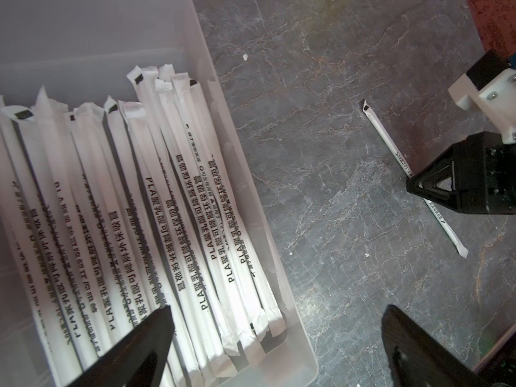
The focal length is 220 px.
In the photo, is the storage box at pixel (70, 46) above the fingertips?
yes
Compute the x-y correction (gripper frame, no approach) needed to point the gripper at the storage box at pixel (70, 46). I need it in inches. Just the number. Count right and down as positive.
[-6.4, -4.2]
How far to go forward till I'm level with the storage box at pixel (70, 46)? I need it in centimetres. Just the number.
14.4
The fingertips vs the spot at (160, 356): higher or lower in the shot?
higher
